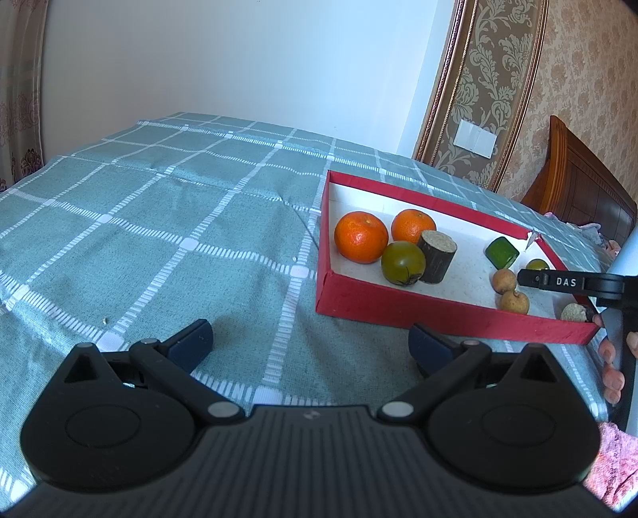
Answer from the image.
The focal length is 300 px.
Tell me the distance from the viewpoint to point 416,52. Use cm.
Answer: 71.8 centimetres
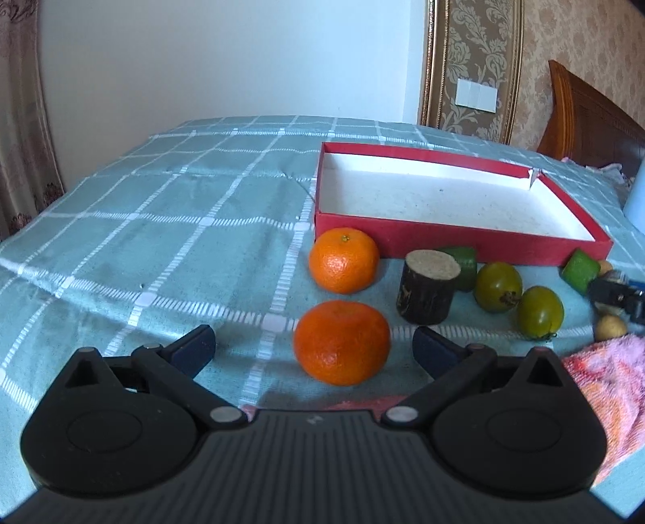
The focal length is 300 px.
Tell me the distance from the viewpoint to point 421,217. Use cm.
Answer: 27.1 centimetres
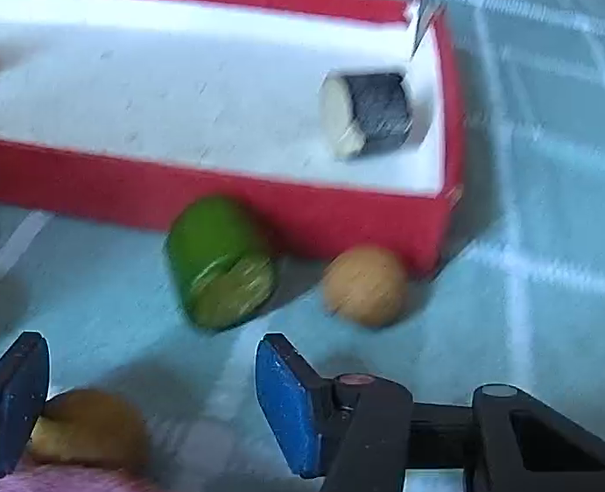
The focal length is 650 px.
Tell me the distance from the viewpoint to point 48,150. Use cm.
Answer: 21.0 centimetres
